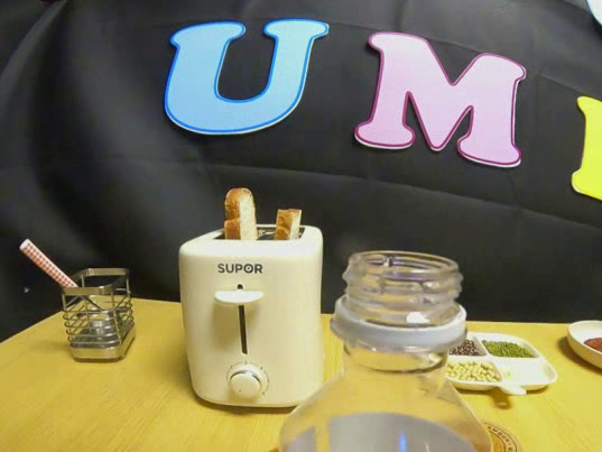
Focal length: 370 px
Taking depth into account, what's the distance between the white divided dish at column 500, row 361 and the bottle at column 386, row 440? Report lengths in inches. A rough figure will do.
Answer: 14 in
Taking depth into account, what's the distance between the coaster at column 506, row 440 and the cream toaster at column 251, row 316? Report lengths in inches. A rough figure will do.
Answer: 9 in
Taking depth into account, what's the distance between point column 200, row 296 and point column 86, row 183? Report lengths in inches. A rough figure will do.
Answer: 21 in
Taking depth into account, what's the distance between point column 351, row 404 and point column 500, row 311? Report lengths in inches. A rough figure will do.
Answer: 28 in
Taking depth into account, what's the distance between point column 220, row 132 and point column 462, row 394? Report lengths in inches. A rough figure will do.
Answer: 23 in
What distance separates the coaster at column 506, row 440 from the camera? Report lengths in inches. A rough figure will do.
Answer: 8 in
